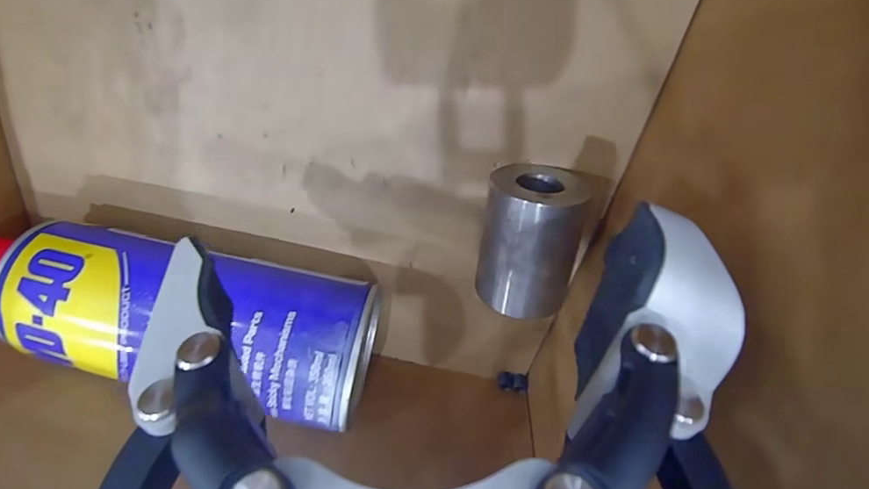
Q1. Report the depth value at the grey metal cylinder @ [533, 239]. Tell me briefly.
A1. The grey metal cylinder @ [533, 239] has a depth from the camera of 151 millimeters.

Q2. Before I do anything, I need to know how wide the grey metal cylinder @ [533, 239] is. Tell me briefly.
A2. Side to side, the width of the grey metal cylinder @ [533, 239] is about 36 millimeters.

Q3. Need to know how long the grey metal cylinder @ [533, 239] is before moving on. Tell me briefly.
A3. The maximum extent of the grey metal cylinder @ [533, 239] is roughly 61 millimeters.

